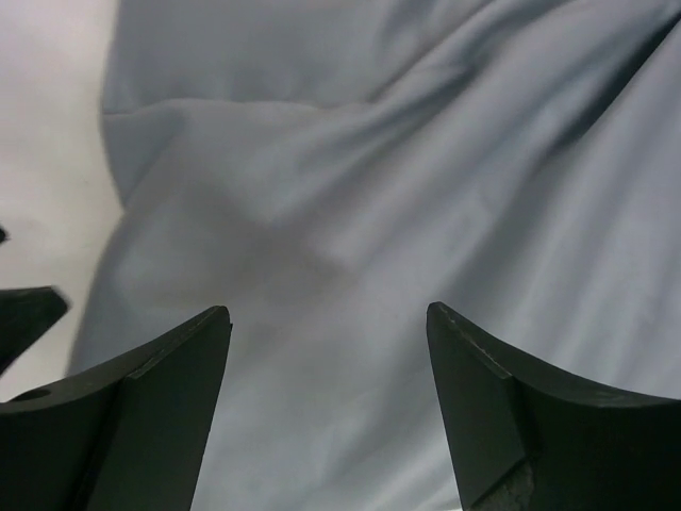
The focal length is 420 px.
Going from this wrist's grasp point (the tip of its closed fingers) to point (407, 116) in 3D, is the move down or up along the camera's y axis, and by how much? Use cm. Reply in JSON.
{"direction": "up", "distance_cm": 9.4}

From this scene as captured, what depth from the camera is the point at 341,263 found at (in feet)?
0.730

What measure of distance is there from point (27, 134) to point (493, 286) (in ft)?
1.041

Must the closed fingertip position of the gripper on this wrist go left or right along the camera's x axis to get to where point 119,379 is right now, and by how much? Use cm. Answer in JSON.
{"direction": "left", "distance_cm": 3.9}

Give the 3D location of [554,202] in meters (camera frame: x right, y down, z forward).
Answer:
(0.117, -0.030, 0.230)

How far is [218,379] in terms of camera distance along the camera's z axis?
13.5 cm

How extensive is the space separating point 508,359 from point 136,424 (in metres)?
0.078

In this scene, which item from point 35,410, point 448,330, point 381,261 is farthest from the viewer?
point 381,261

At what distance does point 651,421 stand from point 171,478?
97mm

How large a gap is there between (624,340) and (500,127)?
146 millimetres

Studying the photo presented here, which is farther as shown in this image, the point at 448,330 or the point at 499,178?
the point at 499,178

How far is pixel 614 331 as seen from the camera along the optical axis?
244 mm

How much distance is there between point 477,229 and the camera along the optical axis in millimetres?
230

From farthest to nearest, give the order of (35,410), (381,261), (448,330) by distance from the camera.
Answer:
(381,261) > (448,330) > (35,410)

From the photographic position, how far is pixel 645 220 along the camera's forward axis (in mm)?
238

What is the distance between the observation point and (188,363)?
10.9 cm

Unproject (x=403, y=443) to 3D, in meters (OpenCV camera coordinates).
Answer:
(0.036, 0.106, 0.240)

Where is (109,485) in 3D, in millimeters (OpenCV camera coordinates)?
(-41, 40, 73)

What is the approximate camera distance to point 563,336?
241 mm

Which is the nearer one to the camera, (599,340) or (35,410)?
(35,410)

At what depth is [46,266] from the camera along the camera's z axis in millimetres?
291

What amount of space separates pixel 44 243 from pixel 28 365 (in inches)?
3.39

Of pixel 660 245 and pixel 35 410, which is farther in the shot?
pixel 660 245

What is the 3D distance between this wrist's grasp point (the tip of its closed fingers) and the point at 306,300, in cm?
7.8

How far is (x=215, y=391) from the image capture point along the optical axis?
0.432ft

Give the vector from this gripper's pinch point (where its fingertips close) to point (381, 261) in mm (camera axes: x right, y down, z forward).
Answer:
(27, -17, 76)

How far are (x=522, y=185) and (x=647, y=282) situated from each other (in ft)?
0.313
